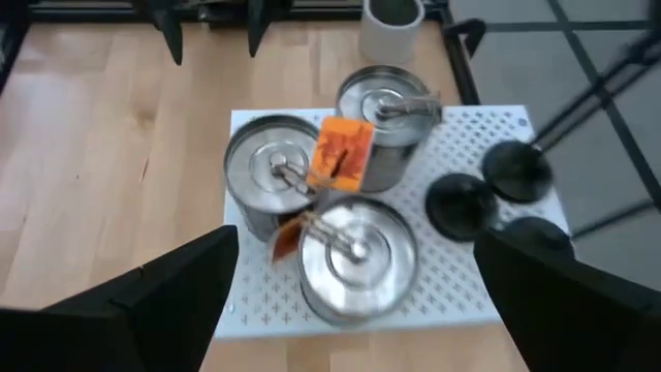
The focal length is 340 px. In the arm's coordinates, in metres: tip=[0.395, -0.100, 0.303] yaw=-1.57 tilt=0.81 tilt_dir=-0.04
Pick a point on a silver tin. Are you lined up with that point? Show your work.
Silver tin: at (356, 284)
Where the gripper would land, going straight down: (340, 290)
Offset right in the picture ≈ 0.010 m
Offset up in the picture ≈ 0.003 m
Picture right, in the arm's axes = (cos(yaw), sin(yaw)) = (cos(-1.57), sin(-1.57)) = (0.001, -1.000)
Picture up, in the arm's axes = (-sin(yaw), cos(yaw)) = (1.000, 0.001)
Move = offset right * picture right + offset up * picture up = 0.010 * (0.001, -1.000) + 0.003 * (1.000, 0.001) = (0.003, -0.010) m
Goal = tip + move = (0.395, -0.100) + (0.003, -0.010) = (0.398, -0.110) m
Length of the move = sqrt(0.003^2 + (-0.010)^2) = 0.010 m
Lined up (within 0.02 m)? 0.010 < 0.02, so yes
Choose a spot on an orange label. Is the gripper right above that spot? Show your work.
Orange label: at (341, 156)
Where the gripper would land, going straight down: (340, 290)
Offset right in the picture ≈ 0.000 m
Offset up in the picture ≈ 0.081 m
Picture right, in the arm's axes = (cos(yaw), sin(yaw)) = (cos(-1.57), sin(-1.57)) = (0.001, -1.000)
Picture up, in the arm's axes = (-sin(yaw), cos(yaw)) = (1.000, 0.001)
Move = offset right * picture right + offset up * picture up = 0.000 * (0.001, -1.000) + 0.081 * (1.000, 0.001) = (0.081, 0.000) m
Goal = tip + move = (0.395, -0.100) + (0.081, 0.000) = (0.476, -0.100) m
Length of the move = sqrt(0.081^2 + 0.000^2) = 0.081 m
Lined up (within 0.02 m)? 0.081 >= 0.02, so no
